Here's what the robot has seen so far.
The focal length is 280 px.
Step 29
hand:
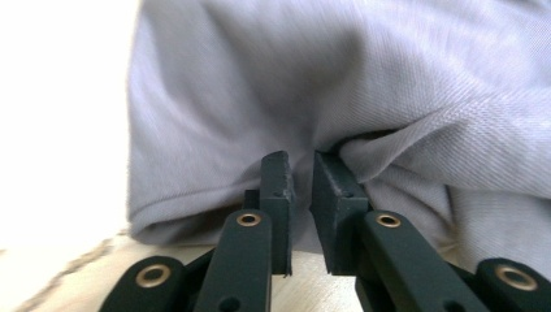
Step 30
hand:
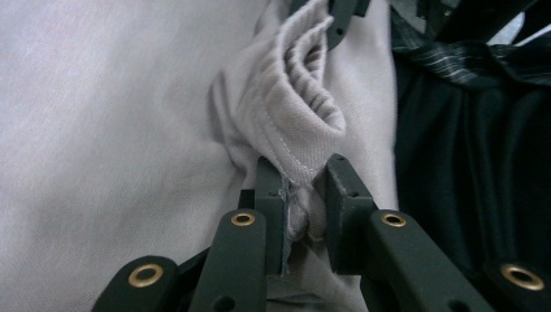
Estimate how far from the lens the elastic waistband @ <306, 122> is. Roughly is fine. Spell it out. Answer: Nine centimetres.
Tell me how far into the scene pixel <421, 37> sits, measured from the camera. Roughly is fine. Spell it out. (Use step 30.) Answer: Twenty-eight centimetres.
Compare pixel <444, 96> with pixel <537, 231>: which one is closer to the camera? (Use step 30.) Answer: Pixel <537, 231>.
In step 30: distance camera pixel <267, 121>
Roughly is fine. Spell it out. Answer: Nine centimetres.
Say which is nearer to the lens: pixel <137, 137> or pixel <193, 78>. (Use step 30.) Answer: Pixel <137, 137>.
